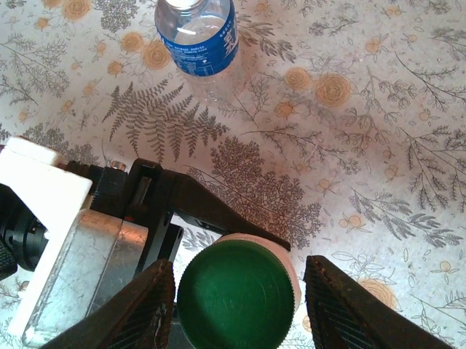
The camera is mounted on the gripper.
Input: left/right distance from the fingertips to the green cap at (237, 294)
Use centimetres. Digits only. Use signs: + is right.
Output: -0.1
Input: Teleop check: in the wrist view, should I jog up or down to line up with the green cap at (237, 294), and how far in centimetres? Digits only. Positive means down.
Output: 0.4
